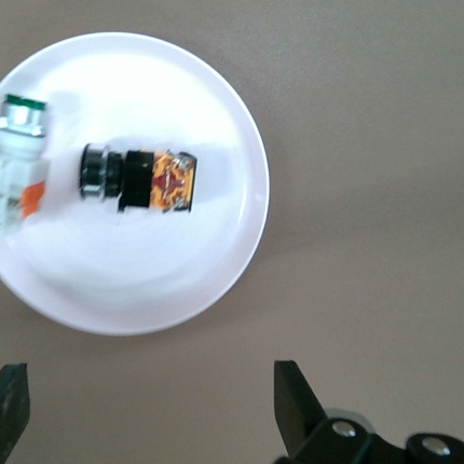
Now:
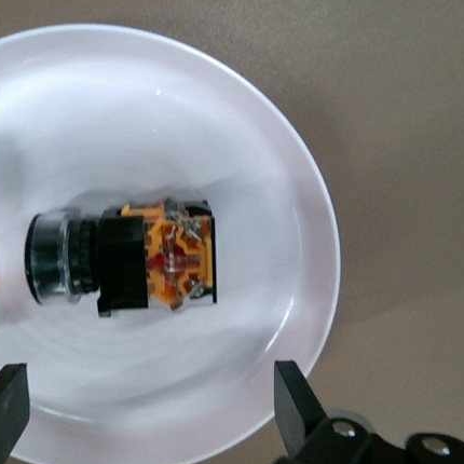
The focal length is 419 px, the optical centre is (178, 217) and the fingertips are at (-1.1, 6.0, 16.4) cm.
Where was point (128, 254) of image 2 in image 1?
[142, 173]
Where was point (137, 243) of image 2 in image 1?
[148, 167]
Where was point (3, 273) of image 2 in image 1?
[52, 183]
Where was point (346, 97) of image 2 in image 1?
[286, 104]
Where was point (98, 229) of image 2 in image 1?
[126, 156]
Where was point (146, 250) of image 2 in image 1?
[153, 172]
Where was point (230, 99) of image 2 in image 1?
[216, 93]
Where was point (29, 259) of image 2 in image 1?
[83, 168]
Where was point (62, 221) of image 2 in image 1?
[104, 149]
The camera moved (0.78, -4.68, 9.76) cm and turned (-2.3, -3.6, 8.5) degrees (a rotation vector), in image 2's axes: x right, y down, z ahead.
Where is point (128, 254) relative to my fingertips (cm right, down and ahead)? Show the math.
In image 1: (142, 173)
Lens distortion: small
Without the rotation = (142, 173) rotated by (2.3, 3.6, -8.5) degrees = (161, 160)
Disparity in y = 160 - 254 = -94 px
Pixels from centre = 160 - 217 = -57 px
Depth = (focal length · move down - pixels from centre · move ahead) / disparity = (419 · (-4.68) - (-57) · 9.76) / (-94) = (-1960.92 - (-556.32)) / (-94) = -1404.6 / (-94) = 14.9 cm
Right of the camera = (x - centre x) · depth / focal length = (128 - 178) · 14.9 / 419 = -1.8 cm
Down from the camera = (y - centre y) · depth / focal length = (254 - 217) · 14.9 / 419 = 1.3 cm
Offset = (right, down, depth) - fingertips = (-1.8, 1.3, 14.9) - (-1.1, 6.0, 16.4) = (-0.7, -4.7, -1.5) cm
If I closed now, would that point be between the fingertips? no
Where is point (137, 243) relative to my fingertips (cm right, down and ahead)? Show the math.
In image 1: (148, 167)
Lens distortion: small
Without the rotation = (148, 167) rotated by (2.3, 3.6, -8.5) degrees = (166, 153)
Disparity in y = 153 - 243 = -90 px
Pixels from centre = 153 - 217 = -64 px
Depth = (focal length · move down - pixels from centre · move ahead) / disparity = (419 · (-4.68) - (-64) · 9.76) / (-90) = (-1960.92 - (-624.64)) / (-90) = -1336.28 / (-90) = 14.8 cm
Right of the camera = (x - centre x) · depth / focal length = (137 - 178) · 14.8 / 419 = -1.4 cm
Down from the camera = (y - centre y) · depth / focal length = (243 - 217) · 14.8 / 419 = 0.9 cm
Offset = (right, down, depth) - fingertips = (-1.4, 0.9, 14.8) - (-1.1, 6.0, 16.4) = (-0.3, -5.1, -1.6) cm
If I closed now, would that point be between the fingertips? no
